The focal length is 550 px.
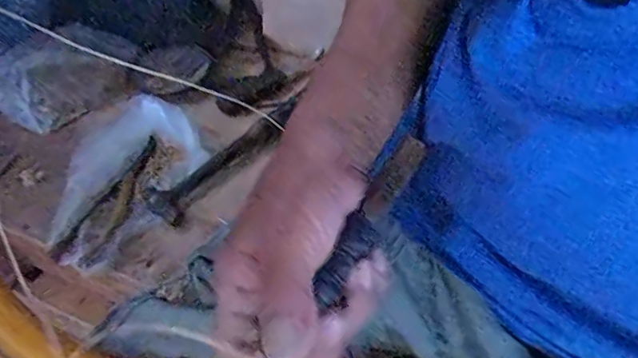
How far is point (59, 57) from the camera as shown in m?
0.628

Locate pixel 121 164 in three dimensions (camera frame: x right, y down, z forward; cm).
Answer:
(-20.2, -1.5, 56.6)

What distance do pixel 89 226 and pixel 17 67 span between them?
0.231 meters

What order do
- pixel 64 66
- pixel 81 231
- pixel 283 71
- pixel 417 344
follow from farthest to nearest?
pixel 283 71
pixel 64 66
pixel 81 231
pixel 417 344

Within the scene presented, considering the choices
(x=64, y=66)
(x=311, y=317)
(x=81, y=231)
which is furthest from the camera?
(x=64, y=66)

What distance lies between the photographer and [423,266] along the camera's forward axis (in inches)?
12.90

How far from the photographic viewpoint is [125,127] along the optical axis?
0.571m

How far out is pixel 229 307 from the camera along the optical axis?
0.263 metres

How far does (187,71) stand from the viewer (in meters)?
0.713

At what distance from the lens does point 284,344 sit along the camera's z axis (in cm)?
23.8

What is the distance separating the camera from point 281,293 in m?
0.254

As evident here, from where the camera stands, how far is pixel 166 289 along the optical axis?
0.379 meters

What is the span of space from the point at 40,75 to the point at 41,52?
0.026 metres

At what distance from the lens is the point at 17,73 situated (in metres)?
0.631

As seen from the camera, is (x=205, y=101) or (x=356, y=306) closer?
(x=356, y=306)

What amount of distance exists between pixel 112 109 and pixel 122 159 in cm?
18.0

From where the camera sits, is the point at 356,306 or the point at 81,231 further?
the point at 81,231

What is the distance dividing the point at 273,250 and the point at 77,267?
0.297m

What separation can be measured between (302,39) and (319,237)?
19.91 inches

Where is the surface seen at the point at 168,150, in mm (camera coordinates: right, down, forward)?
(-158, -30, 580)

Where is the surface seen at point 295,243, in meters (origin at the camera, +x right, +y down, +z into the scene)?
(-0.011, 0.031, 0.265)

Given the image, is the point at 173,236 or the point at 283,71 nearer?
the point at 173,236

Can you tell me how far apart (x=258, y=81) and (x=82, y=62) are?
20.8 cm
